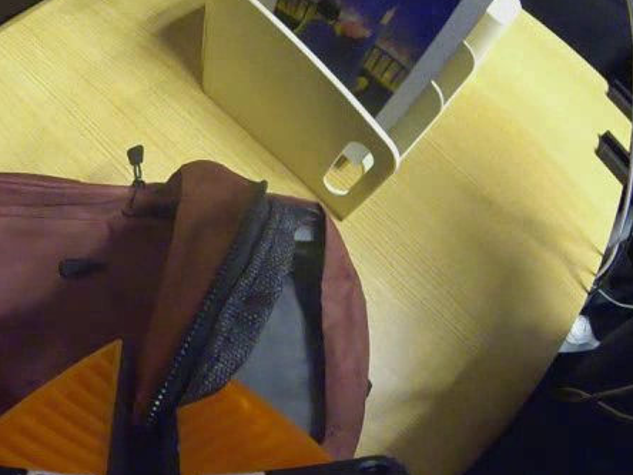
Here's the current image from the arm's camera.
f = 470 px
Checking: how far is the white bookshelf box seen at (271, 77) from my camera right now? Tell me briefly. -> It's 0.352 m away.
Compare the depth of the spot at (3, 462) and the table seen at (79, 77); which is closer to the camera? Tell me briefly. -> The spot at (3, 462) is in front.
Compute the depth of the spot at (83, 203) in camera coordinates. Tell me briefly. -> Approximately 0.295 m.
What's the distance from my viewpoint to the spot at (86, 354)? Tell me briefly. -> Its depth is about 0.282 m.
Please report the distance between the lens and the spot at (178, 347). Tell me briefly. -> Close to 0.119 m.
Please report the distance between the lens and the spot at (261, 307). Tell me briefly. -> Depth: 0.136 m.
